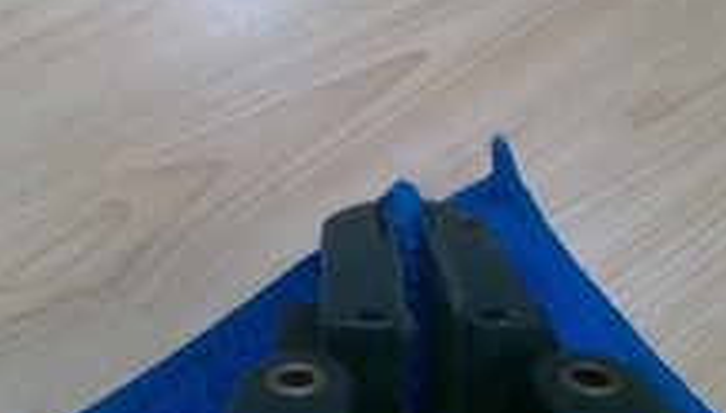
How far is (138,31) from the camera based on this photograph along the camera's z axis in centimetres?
20.5

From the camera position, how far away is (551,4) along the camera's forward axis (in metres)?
0.237

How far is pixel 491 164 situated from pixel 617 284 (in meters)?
0.045

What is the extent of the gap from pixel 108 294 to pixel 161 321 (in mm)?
14

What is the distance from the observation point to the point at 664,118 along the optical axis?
8.54 inches

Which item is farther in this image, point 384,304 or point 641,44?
point 641,44

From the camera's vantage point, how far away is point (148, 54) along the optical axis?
0.201 m

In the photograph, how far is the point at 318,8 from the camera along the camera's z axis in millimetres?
221

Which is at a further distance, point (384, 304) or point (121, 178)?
point (121, 178)

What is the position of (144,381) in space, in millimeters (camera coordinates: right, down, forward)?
(-44, 35, 142)

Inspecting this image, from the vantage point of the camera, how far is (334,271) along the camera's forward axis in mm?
93

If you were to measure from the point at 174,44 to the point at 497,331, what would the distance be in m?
0.155

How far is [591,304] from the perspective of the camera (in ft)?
0.561

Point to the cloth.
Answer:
[404,208]

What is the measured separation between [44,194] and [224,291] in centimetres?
5.1

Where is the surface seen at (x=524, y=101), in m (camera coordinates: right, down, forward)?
(0.046, -0.030, 0.212)

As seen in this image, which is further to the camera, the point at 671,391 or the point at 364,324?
the point at 671,391

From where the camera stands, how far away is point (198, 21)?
0.210m
